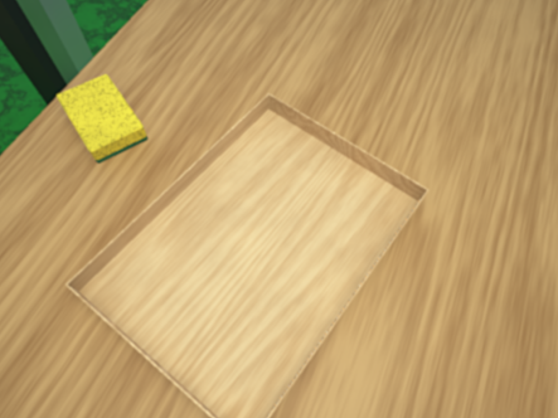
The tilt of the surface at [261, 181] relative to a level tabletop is 0°.
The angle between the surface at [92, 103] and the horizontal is 0°.
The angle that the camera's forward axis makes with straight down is 29°.
